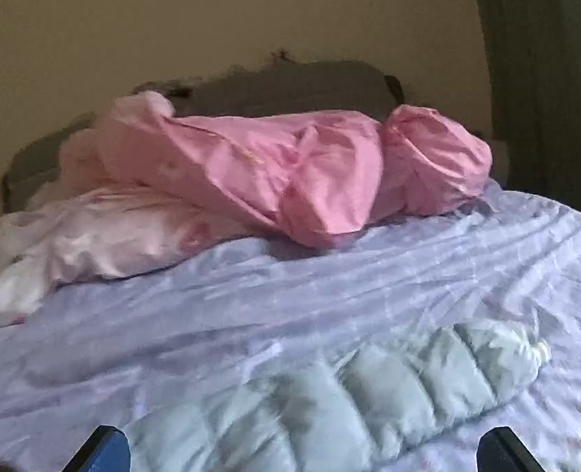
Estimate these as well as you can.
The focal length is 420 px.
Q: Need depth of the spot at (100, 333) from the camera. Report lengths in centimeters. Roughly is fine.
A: 56 cm or so.
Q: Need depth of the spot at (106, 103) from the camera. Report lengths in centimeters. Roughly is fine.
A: 185 cm or so.
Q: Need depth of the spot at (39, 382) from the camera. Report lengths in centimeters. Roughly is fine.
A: 51 cm or so.
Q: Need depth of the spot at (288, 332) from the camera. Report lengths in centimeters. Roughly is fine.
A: 53 cm or so.
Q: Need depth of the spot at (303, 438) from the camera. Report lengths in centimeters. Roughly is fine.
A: 33 cm or so.
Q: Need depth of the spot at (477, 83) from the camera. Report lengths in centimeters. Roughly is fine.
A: 207 cm or so.
